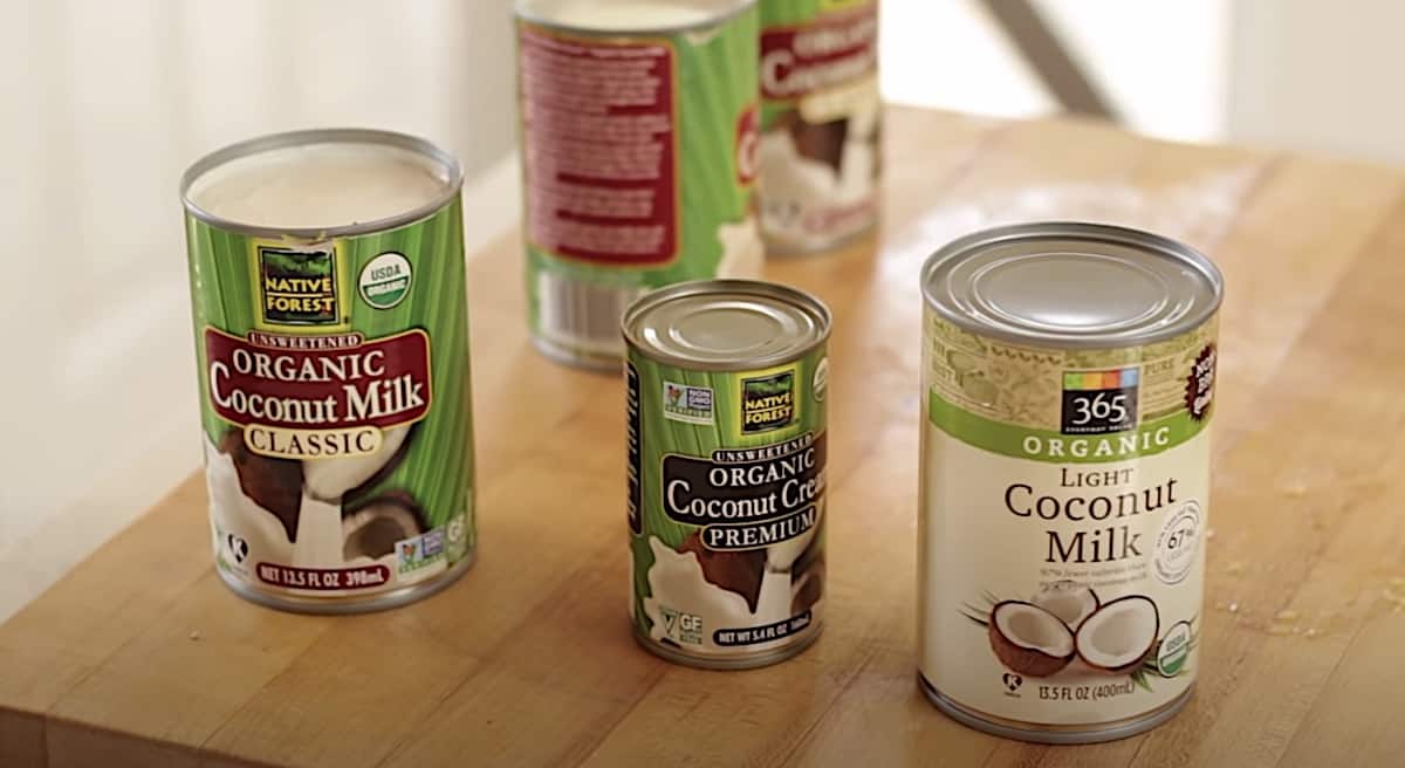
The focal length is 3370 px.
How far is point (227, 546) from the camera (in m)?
0.907
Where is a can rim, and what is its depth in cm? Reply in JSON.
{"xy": [1074, 233], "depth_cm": 85.5}
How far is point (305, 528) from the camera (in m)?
0.887
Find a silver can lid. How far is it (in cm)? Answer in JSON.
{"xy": [1070, 283], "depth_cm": 82.9}
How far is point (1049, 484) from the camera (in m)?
0.807
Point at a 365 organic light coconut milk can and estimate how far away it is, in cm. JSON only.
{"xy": [1066, 477], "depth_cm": 80.5}
